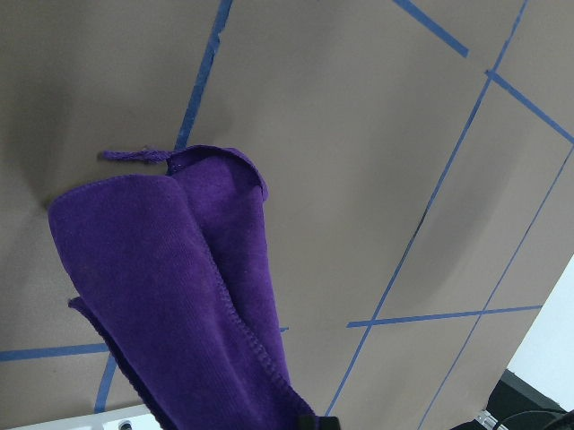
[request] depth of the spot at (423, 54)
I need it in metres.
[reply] It's about 0.470 metres away.
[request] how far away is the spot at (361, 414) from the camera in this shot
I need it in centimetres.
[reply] The depth is 78.9 centimetres.
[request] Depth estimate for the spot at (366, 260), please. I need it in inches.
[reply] Depth: 22.8 inches.
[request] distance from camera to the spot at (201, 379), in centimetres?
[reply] 20.7 centimetres from the camera.
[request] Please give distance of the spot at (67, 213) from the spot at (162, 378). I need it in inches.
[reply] I get 5.3 inches.
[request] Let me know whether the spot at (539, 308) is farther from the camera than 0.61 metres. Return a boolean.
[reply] True
